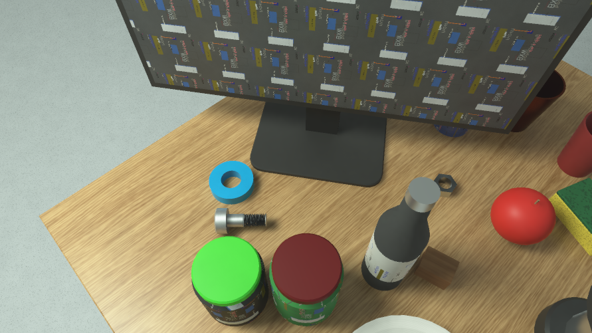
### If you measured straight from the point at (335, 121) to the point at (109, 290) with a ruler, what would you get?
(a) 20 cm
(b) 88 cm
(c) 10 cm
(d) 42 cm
d

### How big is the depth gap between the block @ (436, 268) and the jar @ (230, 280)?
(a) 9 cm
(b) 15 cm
a

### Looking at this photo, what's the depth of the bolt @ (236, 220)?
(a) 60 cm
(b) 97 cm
a

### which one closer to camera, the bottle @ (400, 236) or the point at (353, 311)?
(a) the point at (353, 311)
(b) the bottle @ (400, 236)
b

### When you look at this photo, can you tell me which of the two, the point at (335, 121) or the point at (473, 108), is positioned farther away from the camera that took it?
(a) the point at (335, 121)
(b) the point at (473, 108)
a

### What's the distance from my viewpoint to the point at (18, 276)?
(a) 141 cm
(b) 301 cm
a

